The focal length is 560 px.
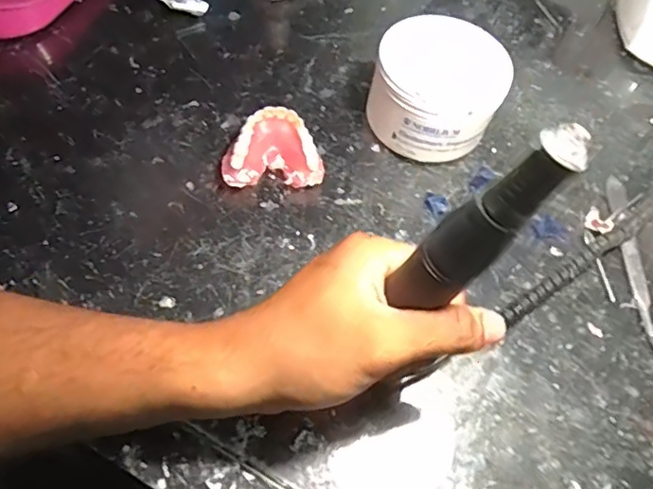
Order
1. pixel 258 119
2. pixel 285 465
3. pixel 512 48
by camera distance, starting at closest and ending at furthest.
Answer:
1. pixel 285 465
2. pixel 258 119
3. pixel 512 48

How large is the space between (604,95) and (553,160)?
34.4cm

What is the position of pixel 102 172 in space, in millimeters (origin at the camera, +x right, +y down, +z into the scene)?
(-156, -50, 378)

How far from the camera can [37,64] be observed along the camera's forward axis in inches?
16.98

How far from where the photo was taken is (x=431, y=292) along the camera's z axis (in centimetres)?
23.9

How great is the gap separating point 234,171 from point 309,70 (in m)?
0.13

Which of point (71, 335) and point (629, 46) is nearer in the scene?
point (71, 335)

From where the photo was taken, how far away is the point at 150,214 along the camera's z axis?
36.3 cm

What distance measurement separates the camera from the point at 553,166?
188 mm

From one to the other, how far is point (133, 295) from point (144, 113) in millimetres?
149

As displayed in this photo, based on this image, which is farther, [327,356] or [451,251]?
[327,356]

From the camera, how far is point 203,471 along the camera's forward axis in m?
0.29

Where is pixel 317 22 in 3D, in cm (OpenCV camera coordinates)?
(-0.8, -19.6, 48.0)

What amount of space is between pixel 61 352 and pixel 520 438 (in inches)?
9.51

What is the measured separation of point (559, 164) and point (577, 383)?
0.654 ft

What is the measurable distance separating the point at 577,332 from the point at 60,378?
293 millimetres

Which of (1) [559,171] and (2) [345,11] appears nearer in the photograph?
(1) [559,171]

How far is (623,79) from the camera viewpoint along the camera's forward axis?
493mm

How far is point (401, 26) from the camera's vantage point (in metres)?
0.38

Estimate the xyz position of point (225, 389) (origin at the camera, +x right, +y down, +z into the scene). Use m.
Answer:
(-0.044, 0.063, 0.246)

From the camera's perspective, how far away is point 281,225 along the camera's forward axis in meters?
0.37

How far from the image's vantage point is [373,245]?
0.877 feet

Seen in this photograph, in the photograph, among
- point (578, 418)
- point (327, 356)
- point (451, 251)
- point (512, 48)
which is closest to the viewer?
point (451, 251)
